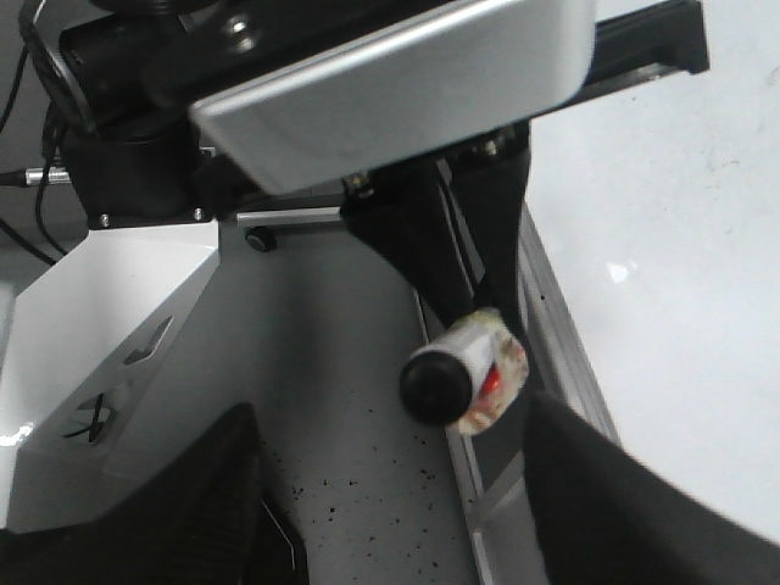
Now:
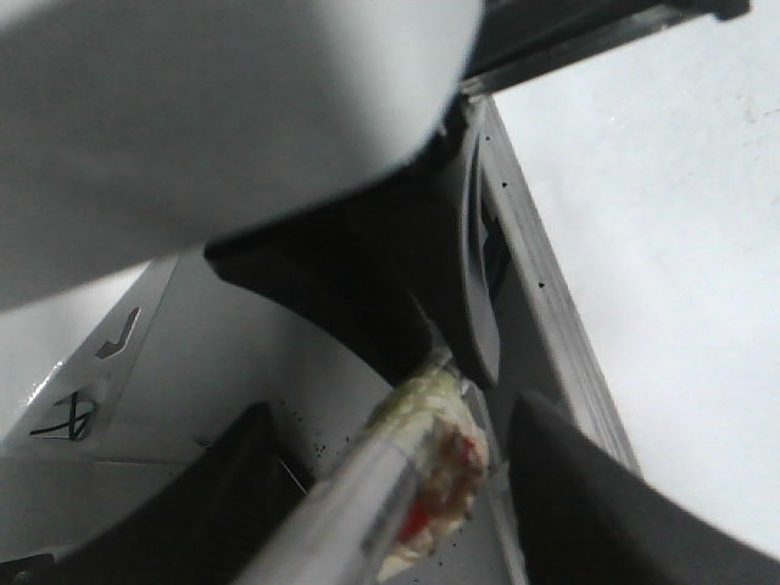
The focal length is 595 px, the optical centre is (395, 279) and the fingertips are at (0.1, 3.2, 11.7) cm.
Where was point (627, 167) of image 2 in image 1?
[615, 203]
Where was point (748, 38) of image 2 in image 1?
[710, 108]
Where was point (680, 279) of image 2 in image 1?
[656, 291]
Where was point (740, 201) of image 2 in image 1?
[702, 231]
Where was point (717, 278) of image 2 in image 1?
[685, 290]
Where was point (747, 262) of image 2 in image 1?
[708, 277]
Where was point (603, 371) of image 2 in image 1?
[593, 367]
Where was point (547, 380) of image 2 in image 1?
[548, 375]
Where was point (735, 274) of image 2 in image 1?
[699, 287]
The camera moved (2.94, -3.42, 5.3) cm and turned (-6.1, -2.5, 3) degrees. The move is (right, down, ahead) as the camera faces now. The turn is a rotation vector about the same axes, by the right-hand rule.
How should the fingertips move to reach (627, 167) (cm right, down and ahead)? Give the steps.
Same point in image 1: (615, 203)
Lens distortion: small
Corrected for the turn = (615, 203) rotated by (6.1, 2.5, -3) degrees = (644, 123)
Disparity in y = 123 − 167 = -44 px
Pixels from centre = 123 − 279 = -156 px
Depth = (focal length × move down − pixels from centre × move ahead) ÷ disparity = (595 × (-3.42) − (-156) × 5.3) ÷ (-44) = (-2034.9 − (-826.8)) ÷ (-44) = -1208.1 ÷ (-44) = 27.5 cm
Right of the camera = (x − centre x) × depth ÷ focal length = (627 − 395) × 27.5 ÷ 595 = 10.7 cm
Down from the camera = (y − centre y) × depth ÷ focal length = (167 − 279) × 27.5 ÷ 595 = -5.2 cm
From the fingertips = (right, down, depth) − fingertips = (10.7, -5.2, 27.5) − (0.1, 3.2, 11.7) = (10.6, -8.4, 15.8) cm
If I closed now, would that point be between the fingertips? no
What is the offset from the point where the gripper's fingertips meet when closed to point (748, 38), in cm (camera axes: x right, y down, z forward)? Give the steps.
Same point in image 1: (710, 108)
Lens distortion: small, but the parallax is too slight for a reliable depth
Depth ≈ 25.8 cm
Right of the camera = (x − centre x) × depth ÷ focal length = (748 − 395) × 25.8 ÷ 595 = 15.3 cm
Down from the camera = (y − centre y) × depth ÷ focal length = (38 − 279) × 25.8 ÷ 595 = -10.5 cm
From the fingertips = (right, down, depth) − fingertips = (15.3, -10.5, 25.8) − (0.1, 3.2, 11.7) = (15.2, -13.7, 14.1) cm
If I closed now, would that point be between the fingertips? no
